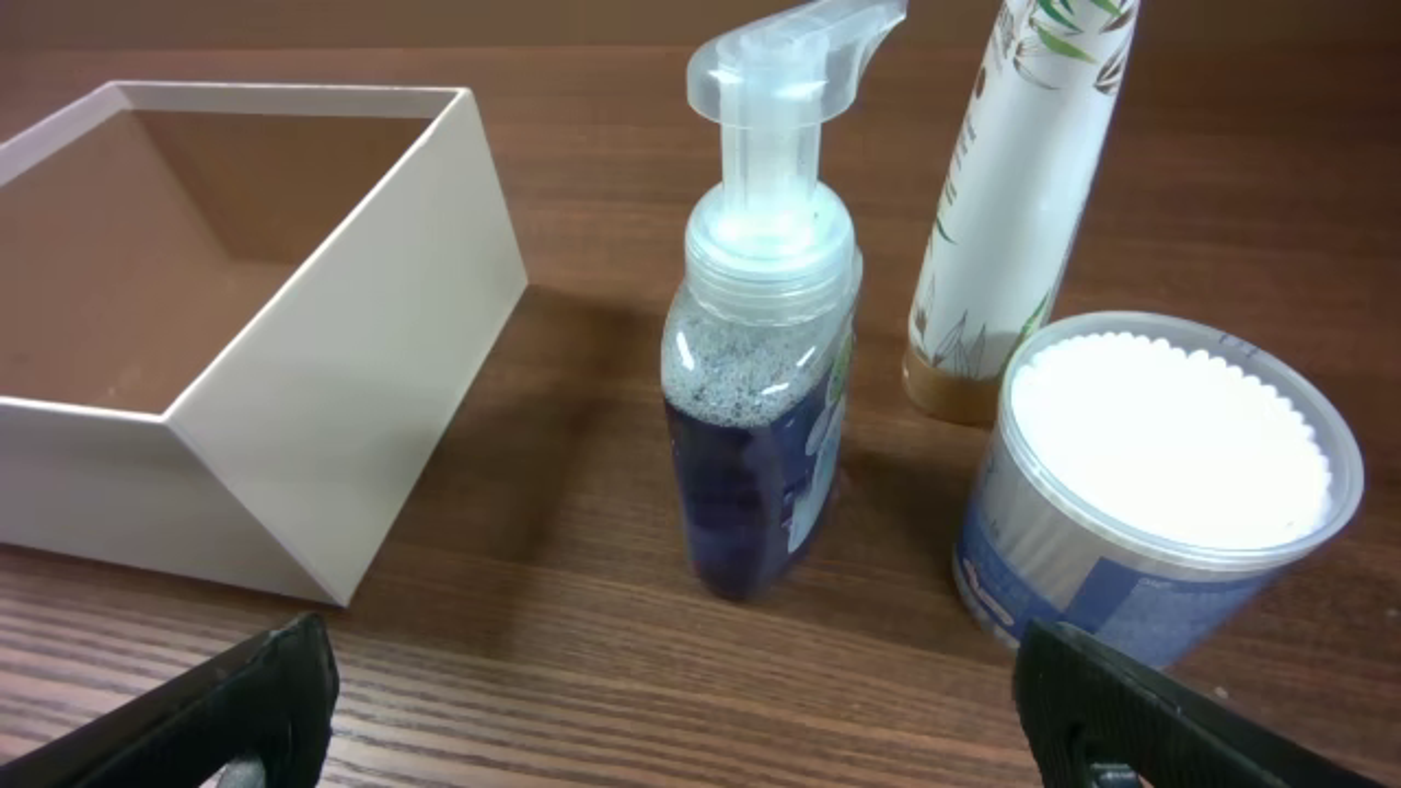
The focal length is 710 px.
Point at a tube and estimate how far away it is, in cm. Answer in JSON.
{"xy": [1008, 200], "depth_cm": 21.1}
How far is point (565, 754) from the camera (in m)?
0.211
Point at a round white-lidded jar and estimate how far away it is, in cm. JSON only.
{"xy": [1161, 493], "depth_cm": 16.4}
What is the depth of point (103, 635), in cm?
24.7
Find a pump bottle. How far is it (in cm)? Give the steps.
Location: (765, 381)
Opposite edges: (684, 279), (857, 306)
Apparent size = sqrt((857 - 684)^2 + (306 - 279)^2) = 175 px
Real size ≈ 4.4 cm
Depth = focal length * real size / apparent size = 710 * 4.4 / 175 = 17.9 cm
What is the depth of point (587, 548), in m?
0.259
